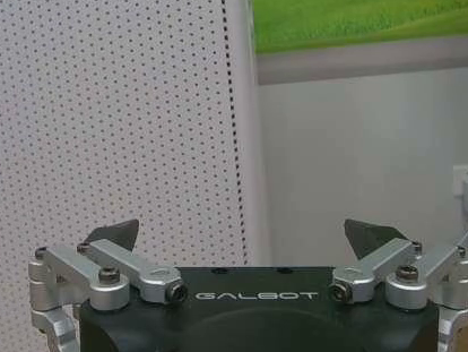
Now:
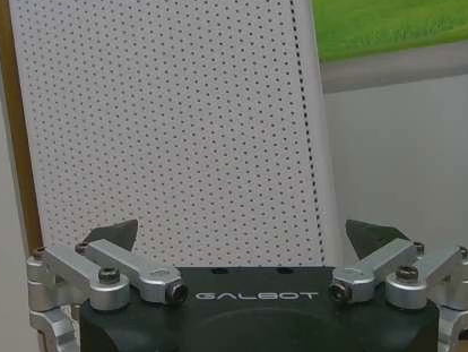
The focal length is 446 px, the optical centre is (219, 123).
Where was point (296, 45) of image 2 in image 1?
[227, 55]
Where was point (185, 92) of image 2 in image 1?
[115, 95]
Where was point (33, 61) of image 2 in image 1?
out of view
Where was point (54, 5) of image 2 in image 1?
out of view
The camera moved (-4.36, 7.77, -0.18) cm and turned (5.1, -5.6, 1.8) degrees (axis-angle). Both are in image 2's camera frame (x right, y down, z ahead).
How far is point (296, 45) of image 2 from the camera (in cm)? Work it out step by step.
Match in image 1: (227, 55)
Lens distortion: small
Corrected for the turn = (227, 55) rotated by (-5.1, 5.6, -1.8) degrees = (269, 94)
Disparity in y = 94 - 45 = 49 px
Pixels from centre = 94 - 123 = -29 px
Depth = (focal length · move down - pixels from centre · move ahead) / disparity = (446 · 7.77 - (-29) · (-0.18)) / 49 = (3465.42 - 5.22) / 49 = 3460.2 / 49 = 70.6 cm
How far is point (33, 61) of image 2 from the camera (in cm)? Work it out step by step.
Match in image 1: out of view, so can't triangulate
Depth ≈ 82.5 cm
